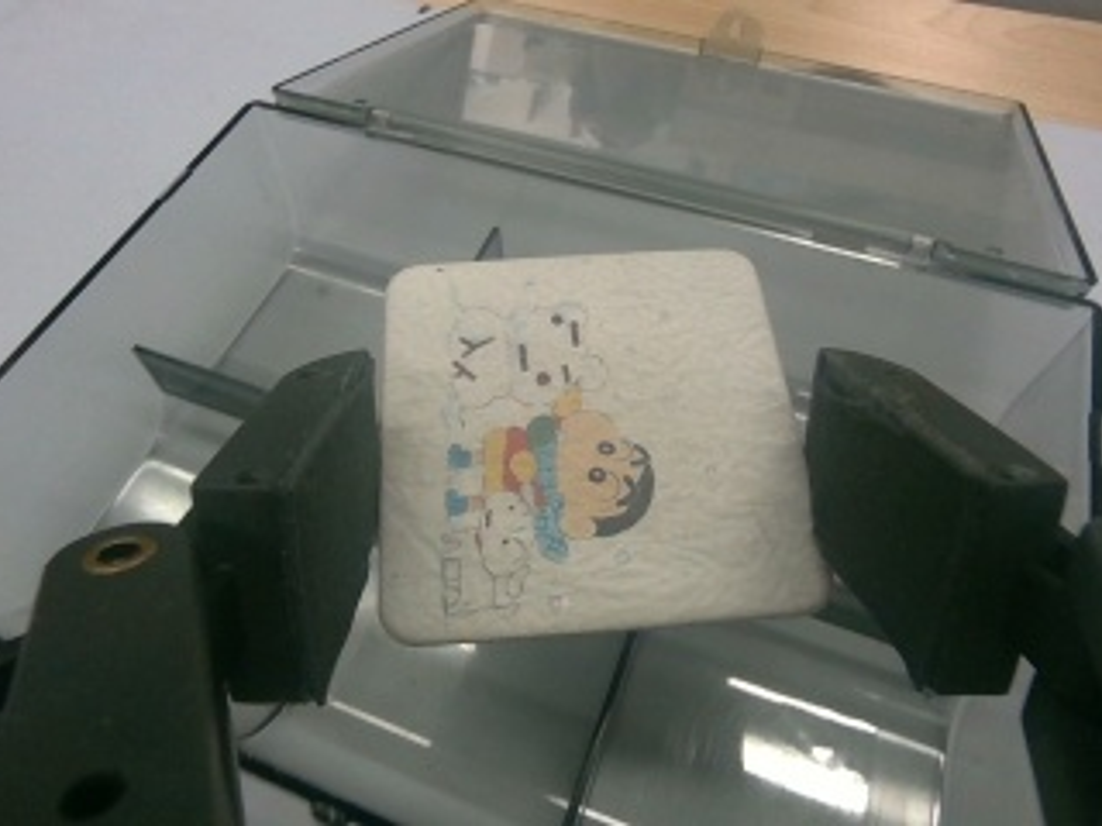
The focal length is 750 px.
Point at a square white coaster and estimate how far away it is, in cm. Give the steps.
Location: (597, 486)
Opposite edges: (383, 458), (792, 427)
Size in the image = √((792 − 383)² + (458 − 427)²) = 410 px
Real size ≈ 5.1 cm
Depth = focal length × real size / size in the image = 750 × 5.1 / 410 = 9.3 cm
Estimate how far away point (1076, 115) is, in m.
0.260
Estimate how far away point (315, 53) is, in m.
0.262
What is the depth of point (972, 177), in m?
0.214
